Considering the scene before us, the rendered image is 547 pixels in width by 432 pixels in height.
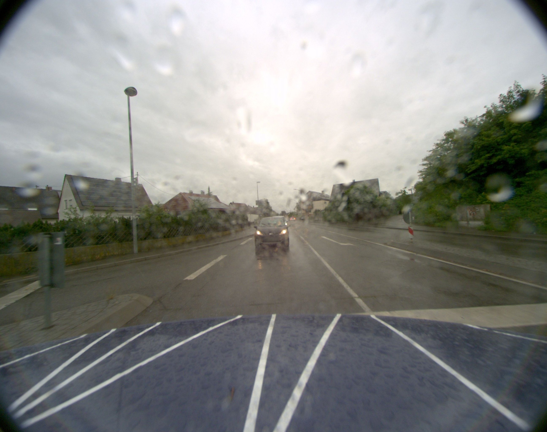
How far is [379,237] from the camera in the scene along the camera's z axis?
1238 cm

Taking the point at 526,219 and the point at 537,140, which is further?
the point at 537,140

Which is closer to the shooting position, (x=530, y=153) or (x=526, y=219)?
(x=526, y=219)

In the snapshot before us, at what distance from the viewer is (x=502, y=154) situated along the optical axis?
12683 millimetres

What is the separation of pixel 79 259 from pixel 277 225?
9127mm

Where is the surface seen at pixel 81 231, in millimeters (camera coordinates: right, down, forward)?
(-8556, 610, 8494)

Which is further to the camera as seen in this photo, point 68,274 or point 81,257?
point 81,257

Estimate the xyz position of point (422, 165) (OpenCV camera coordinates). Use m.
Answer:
(14.77, -5.25, 19.18)

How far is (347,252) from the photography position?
26.2ft

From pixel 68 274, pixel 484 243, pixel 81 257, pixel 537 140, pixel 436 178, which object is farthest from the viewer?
pixel 436 178

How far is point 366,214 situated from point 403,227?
2041 centimetres

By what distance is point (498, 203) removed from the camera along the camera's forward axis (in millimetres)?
12355

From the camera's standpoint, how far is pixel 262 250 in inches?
352

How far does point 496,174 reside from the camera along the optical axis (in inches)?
550

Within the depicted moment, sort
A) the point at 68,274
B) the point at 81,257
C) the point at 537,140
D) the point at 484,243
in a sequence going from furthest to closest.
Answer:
the point at 537,140
the point at 484,243
the point at 81,257
the point at 68,274

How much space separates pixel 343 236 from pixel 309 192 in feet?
213

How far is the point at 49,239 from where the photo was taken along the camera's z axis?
25.2 feet

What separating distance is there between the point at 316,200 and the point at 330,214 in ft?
132

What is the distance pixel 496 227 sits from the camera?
11738mm

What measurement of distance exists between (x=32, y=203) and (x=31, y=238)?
4385 cm

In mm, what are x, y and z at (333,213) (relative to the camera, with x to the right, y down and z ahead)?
(10446, -787, 34274)

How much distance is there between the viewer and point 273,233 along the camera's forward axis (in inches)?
346

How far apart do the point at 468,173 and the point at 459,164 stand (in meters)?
1.36
